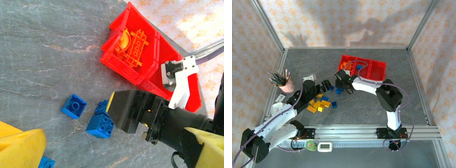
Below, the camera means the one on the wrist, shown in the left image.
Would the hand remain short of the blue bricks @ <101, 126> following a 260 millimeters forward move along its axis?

No

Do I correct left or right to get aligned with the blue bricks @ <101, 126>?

left

